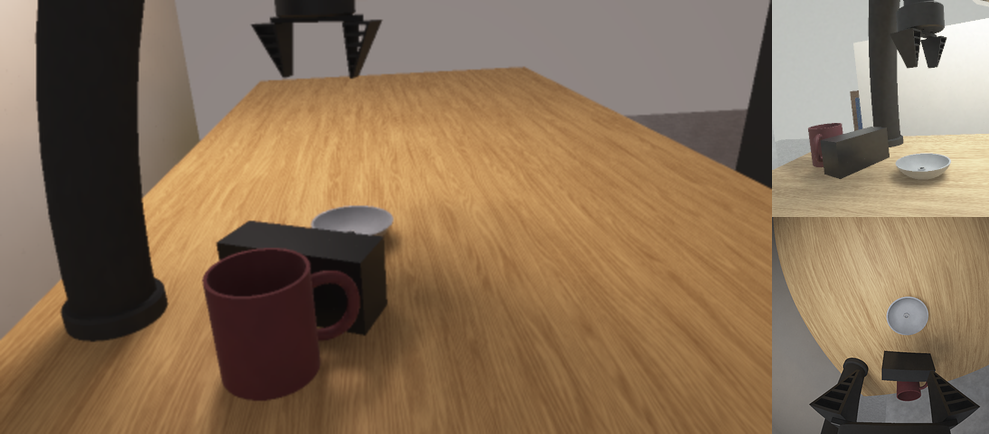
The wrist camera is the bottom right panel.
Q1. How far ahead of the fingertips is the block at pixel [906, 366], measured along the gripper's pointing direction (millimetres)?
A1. About 134 millimetres.

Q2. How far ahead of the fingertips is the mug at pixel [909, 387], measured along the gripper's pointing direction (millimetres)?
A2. About 117 millimetres.

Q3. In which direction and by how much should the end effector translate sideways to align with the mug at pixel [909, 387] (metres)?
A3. Right: 0.038 metres.

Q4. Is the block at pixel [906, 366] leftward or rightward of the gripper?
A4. Right.

